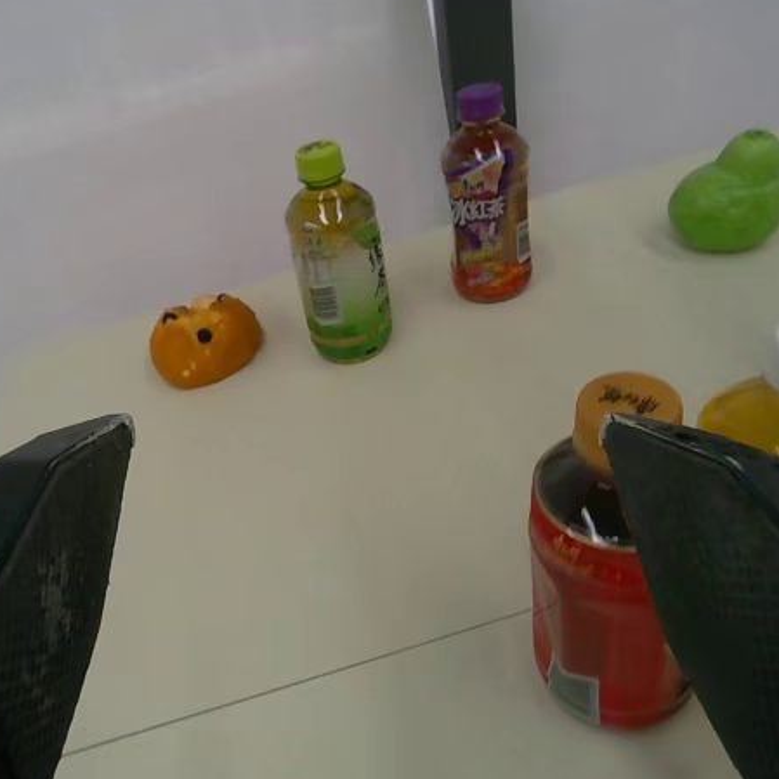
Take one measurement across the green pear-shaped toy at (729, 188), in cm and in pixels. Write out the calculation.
Actual size ≈ 7.0 cm
Edge pixels: (708, 162), (768, 237)
Size in the image = √((768 - 708)² + (237 - 162)²) = 96 px
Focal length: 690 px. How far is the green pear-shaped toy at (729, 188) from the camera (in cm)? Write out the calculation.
Depth = focal length · actual size / size in the image = 690 · 7.0 / 96 = 50.3 cm
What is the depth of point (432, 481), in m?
0.40
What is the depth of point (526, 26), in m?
0.70
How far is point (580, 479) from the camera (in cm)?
22.0
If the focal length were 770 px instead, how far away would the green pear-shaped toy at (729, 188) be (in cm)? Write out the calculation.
Depth = focal length · actual size / size in the image = 770 · 7.0 / 96 = 56.1 cm
